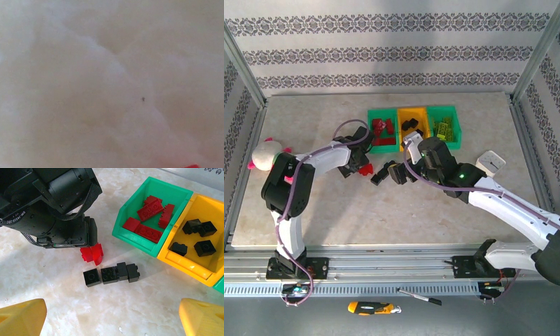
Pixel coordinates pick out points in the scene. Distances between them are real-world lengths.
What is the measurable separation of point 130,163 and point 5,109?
0.052 meters

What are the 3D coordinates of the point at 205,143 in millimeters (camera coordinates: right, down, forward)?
(38, 24, 110)

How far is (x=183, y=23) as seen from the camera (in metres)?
0.111

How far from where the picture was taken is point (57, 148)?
4.38 inches

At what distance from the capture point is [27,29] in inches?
4.43

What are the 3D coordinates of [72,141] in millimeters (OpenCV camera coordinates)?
(-15, 23, 111)

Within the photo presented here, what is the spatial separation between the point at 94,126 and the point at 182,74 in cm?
4.0

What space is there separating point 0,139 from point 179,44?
0.257ft

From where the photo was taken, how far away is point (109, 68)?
0.366 feet

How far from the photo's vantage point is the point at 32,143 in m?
0.112

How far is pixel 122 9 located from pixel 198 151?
2.50 inches

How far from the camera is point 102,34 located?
112mm

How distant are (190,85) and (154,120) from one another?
0.065ft

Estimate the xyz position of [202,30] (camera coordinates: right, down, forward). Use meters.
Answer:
(0.036, -0.021, 0.111)

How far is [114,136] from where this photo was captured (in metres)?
0.111

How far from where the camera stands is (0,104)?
11.2cm

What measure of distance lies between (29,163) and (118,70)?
5.0cm

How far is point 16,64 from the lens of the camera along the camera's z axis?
11.2 cm
